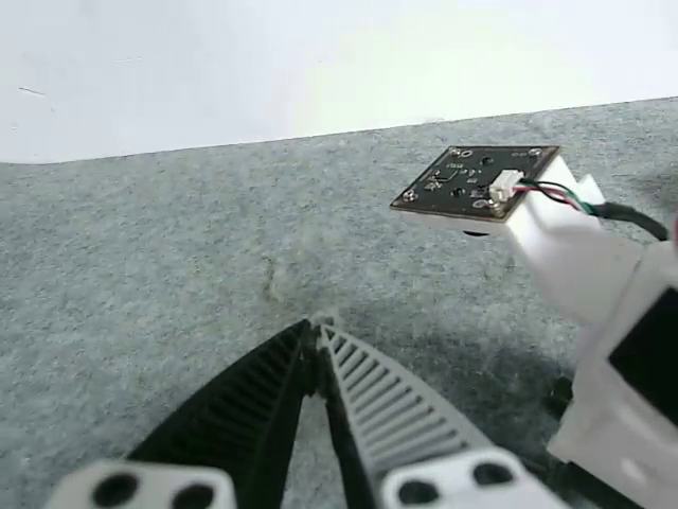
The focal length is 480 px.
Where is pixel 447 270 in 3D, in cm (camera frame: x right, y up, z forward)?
(6.5, -0.9, 28.8)

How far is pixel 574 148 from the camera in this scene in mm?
372

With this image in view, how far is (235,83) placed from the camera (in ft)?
1.400

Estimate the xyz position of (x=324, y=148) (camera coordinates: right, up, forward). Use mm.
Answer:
(-13, 96, 430)

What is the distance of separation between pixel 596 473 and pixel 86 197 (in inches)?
16.92

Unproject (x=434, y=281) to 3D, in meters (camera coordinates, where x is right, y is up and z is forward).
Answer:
(0.056, -0.015, 0.282)

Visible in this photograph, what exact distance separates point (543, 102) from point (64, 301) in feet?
1.354

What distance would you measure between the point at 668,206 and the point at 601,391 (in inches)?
9.83

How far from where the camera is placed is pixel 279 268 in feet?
1.023

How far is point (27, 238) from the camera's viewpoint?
1.268 ft

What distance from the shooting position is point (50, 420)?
247 mm

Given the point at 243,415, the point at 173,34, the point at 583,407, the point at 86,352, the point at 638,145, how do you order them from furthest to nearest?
1. the point at 173,34
2. the point at 638,145
3. the point at 86,352
4. the point at 583,407
5. the point at 243,415

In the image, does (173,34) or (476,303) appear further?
(173,34)

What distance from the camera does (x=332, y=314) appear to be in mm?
273

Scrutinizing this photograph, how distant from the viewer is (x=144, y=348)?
27.5cm

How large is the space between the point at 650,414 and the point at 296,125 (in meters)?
0.393

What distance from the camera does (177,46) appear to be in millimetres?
409

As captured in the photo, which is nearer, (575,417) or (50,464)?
(575,417)

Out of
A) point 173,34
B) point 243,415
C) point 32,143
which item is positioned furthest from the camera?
point 32,143

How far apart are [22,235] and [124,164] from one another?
4.45 inches

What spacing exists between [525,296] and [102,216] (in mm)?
329

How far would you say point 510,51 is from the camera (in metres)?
0.398

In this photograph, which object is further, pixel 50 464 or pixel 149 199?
pixel 149 199
